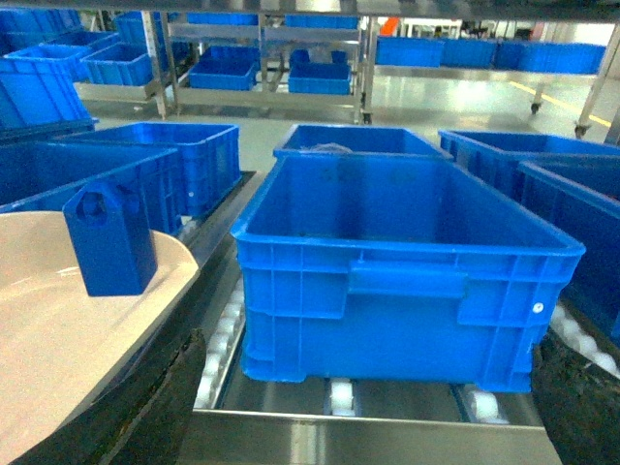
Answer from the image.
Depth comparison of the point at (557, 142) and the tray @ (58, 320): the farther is the point at (557, 142).
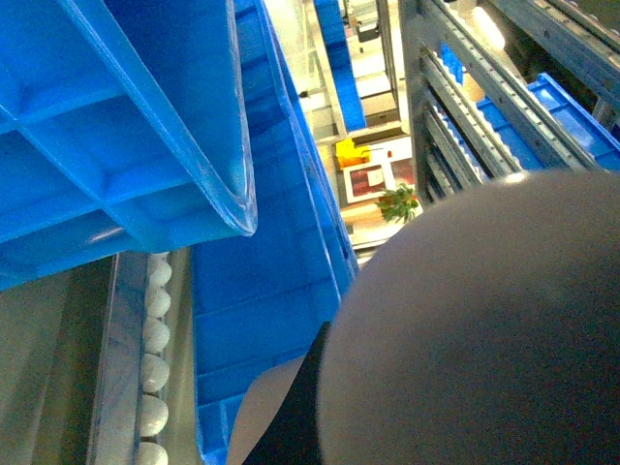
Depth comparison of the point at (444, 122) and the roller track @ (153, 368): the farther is the point at (444, 122).
